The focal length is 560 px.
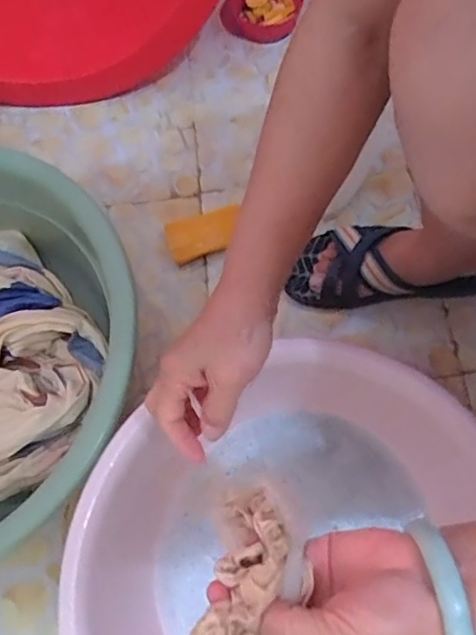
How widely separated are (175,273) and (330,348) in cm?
27.2

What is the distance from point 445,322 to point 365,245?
141mm

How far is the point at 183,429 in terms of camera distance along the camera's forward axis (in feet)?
1.35

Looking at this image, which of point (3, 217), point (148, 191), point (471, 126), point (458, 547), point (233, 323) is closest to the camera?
point (471, 126)

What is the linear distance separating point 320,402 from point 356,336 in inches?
4.49

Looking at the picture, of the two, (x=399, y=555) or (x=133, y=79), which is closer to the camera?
(x=399, y=555)

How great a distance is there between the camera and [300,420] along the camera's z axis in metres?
0.63

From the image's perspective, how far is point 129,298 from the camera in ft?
1.90

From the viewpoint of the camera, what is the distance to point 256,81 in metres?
0.84

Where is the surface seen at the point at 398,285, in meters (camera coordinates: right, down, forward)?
(0.191, -0.038, 0.651)

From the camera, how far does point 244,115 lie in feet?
2.63

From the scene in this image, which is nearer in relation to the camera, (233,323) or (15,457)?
(233,323)

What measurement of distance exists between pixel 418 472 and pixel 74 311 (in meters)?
0.43

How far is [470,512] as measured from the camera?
1.976ft

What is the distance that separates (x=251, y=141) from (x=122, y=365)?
16.14 inches

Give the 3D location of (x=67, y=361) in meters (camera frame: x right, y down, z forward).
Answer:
(-0.191, 0.049, 0.638)

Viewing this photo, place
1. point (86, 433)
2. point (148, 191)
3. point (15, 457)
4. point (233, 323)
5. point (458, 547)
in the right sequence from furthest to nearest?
point (148, 191) > point (15, 457) > point (86, 433) > point (233, 323) > point (458, 547)

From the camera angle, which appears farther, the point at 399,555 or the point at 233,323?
the point at 233,323

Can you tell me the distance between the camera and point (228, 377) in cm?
38.2

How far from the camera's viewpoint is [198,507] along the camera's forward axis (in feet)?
1.98

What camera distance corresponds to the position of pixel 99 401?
527mm

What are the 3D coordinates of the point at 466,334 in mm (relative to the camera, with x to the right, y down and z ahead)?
(280, 21, 671)

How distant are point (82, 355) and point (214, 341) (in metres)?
0.27
